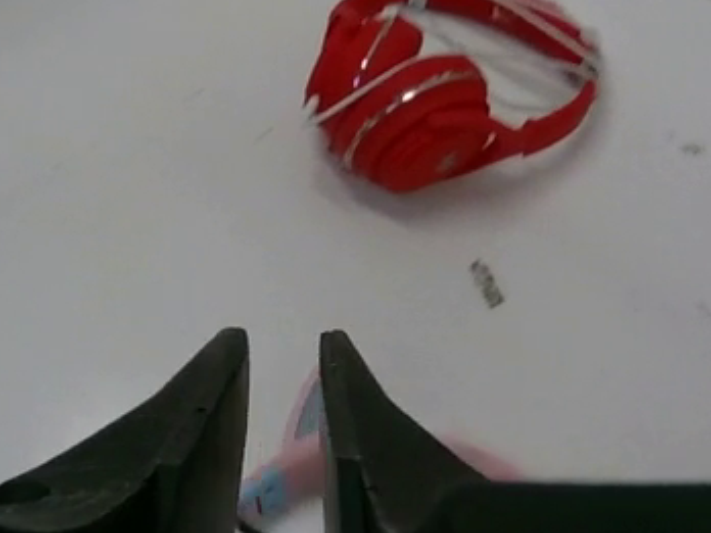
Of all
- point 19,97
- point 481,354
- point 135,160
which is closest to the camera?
point 481,354

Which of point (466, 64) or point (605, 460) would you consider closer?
point (605, 460)

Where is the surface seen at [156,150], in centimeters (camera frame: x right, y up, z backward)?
(-12.8, 7.5, -50.8)

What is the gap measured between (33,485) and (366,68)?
0.389 metres

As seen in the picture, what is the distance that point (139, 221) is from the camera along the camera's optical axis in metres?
0.473

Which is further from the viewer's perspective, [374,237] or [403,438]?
[374,237]

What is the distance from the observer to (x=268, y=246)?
1.511ft

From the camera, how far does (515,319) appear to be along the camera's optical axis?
0.430 m

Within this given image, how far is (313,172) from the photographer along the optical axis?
493mm

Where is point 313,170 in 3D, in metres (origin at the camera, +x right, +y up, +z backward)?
(-0.026, 0.059, -0.494)

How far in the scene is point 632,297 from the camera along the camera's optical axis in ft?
1.433

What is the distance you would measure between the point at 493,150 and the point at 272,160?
0.136m

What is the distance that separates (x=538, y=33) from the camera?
1.755 feet

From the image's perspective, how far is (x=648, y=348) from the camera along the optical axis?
1.374ft

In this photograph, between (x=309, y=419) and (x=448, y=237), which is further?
(x=448, y=237)

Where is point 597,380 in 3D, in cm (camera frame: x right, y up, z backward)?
(12.1, -5.7, -40.9)

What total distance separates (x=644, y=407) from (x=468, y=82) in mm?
190

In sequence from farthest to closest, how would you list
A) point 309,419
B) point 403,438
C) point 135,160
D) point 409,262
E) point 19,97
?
point 19,97
point 135,160
point 409,262
point 309,419
point 403,438

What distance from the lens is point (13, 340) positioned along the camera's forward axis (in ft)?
1.399

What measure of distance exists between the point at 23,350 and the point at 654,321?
335mm

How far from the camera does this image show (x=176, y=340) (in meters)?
0.426

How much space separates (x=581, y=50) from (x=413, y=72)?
0.142 metres

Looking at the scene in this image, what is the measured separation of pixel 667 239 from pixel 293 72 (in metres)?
0.263
